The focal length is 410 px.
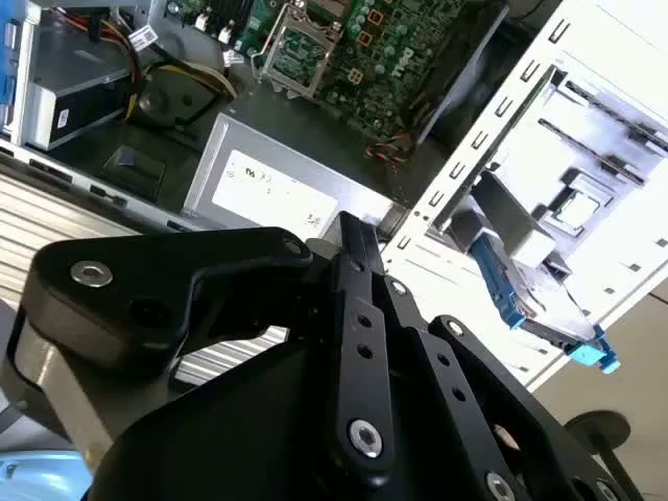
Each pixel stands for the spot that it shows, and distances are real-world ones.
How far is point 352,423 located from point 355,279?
0.172 feet

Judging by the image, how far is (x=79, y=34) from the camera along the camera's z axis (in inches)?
13.51

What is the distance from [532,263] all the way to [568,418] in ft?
6.47

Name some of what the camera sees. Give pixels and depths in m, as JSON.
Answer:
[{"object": "power supply", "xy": [272, 192], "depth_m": 0.284}]

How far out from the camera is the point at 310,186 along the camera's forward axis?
0.921 feet

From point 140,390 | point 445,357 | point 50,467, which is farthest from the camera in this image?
point 50,467

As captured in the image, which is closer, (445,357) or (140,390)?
(140,390)

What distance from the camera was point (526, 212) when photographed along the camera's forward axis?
0.35m

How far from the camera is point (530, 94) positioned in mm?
325

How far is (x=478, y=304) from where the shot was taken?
1.741ft

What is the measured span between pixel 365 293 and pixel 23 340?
0.241 feet

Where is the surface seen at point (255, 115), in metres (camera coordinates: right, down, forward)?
(-0.054, -0.093, 0.284)

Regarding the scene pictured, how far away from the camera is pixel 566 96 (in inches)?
15.18

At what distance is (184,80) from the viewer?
388 mm

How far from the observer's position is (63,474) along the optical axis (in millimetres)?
355

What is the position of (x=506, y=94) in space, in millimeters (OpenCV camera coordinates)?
(99, -88, 233)

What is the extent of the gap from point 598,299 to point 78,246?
59.5 cm

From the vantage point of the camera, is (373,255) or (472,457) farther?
(373,255)
